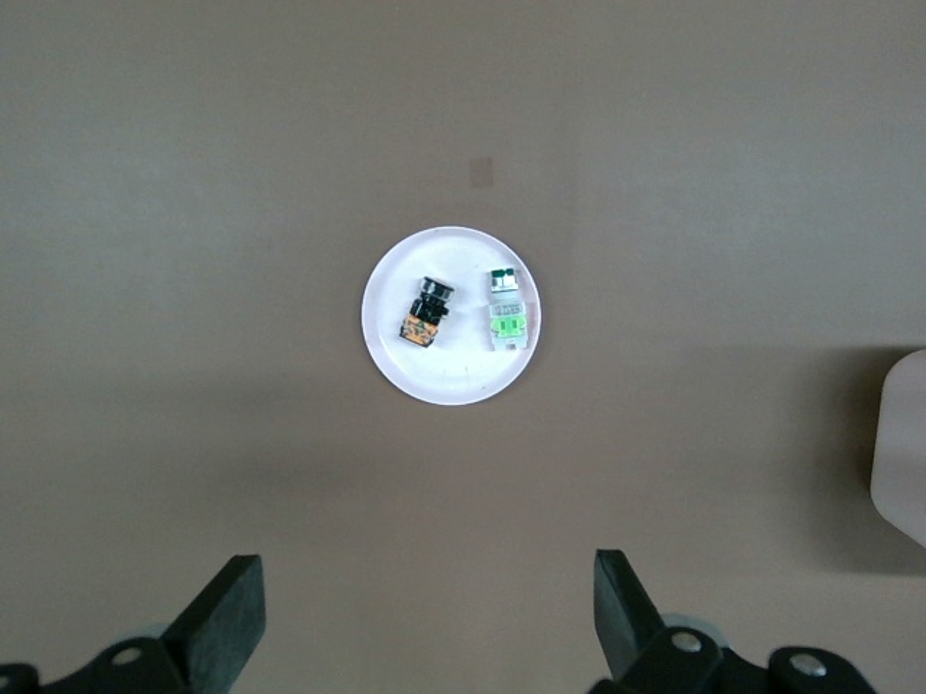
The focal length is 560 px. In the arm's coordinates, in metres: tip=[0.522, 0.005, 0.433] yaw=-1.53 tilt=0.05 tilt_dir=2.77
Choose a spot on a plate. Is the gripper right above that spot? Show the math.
Plate: at (452, 372)
Going straight down, the gripper lands at: (466, 355)
Error right in the image ≈ -0.017 m
Error up in the image ≈ -0.017 m
Image right, in the arm's axes = (cos(yaw), sin(yaw)) = (cos(-1.53), sin(-1.53)) = (0.041, -0.999)
Image up, in the arm's axes = (-sin(yaw), cos(yaw)) = (0.999, 0.041)
Move = error right × image right + error up × image up = -0.017 × (0.041, -0.999) + (-0.017) × (0.999, 0.041) = (-0.018, 0.016) m
New position = tip + move = (0.522, 0.005) + (-0.018, 0.016) = (0.504, 0.021) m
Length of the move = √((-0.018)² + 0.016²) = 0.024 m
Lined up (within 0.02 m)? 0.024 ≥ 0.02, so no
